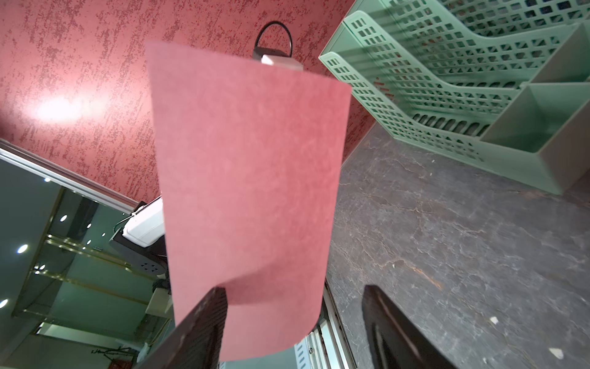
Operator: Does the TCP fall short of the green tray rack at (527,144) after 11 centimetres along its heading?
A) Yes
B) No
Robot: A
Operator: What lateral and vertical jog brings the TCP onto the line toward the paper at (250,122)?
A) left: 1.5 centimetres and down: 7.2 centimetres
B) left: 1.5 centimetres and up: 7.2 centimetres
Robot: B
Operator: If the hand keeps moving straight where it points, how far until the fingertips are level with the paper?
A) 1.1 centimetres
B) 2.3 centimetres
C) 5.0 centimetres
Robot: A
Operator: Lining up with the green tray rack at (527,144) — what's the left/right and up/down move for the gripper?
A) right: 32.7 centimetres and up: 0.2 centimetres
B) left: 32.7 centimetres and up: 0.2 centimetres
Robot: A
